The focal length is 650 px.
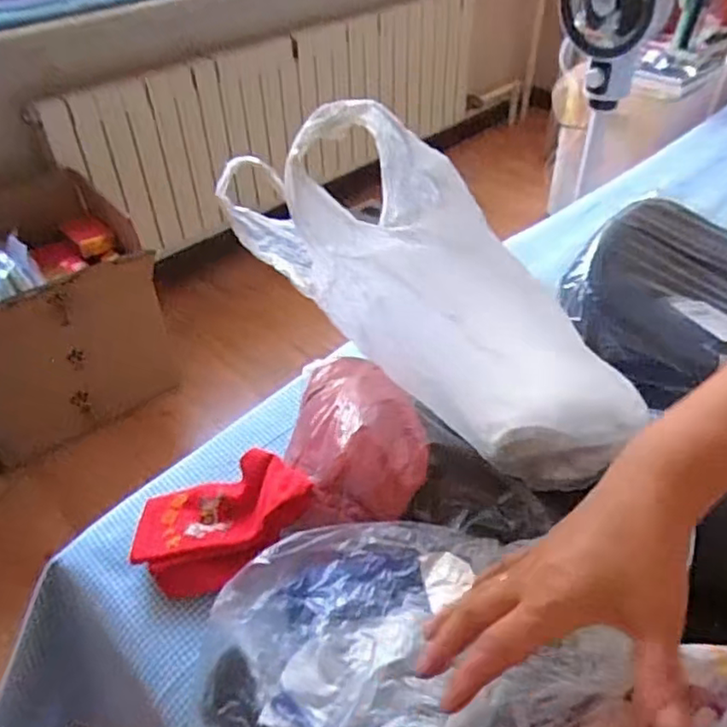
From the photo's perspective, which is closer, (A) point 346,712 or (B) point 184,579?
(A) point 346,712

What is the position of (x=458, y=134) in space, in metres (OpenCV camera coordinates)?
(0.356, -0.857, 2.416)

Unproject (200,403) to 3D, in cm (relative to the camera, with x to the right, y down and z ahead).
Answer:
(-38.7, 9.4, 153.5)

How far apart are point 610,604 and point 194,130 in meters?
1.51

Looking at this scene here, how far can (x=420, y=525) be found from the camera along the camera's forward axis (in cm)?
49.9

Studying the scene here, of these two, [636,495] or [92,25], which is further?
[92,25]

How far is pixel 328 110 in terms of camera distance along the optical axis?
0.42 metres

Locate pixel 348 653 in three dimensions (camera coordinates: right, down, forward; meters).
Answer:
(-0.010, 0.190, 0.423)

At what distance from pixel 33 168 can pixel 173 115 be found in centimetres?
34.0

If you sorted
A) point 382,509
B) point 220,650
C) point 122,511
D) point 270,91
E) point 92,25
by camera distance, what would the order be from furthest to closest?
point 270,91
point 92,25
point 122,511
point 382,509
point 220,650

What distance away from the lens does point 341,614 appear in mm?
445

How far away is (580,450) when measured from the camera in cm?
50.6

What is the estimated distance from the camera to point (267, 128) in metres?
1.81

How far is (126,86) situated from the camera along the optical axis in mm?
1400

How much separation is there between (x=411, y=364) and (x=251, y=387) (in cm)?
115.6

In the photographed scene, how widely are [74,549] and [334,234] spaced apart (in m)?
0.38

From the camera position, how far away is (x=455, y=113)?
8.703ft

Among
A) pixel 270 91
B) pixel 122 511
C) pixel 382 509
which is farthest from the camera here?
pixel 270 91

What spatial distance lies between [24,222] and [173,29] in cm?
56.0

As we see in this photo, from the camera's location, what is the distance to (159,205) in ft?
5.13

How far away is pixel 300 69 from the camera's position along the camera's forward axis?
1.78 meters

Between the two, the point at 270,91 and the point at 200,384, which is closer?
the point at 200,384

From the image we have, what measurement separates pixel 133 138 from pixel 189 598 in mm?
1231
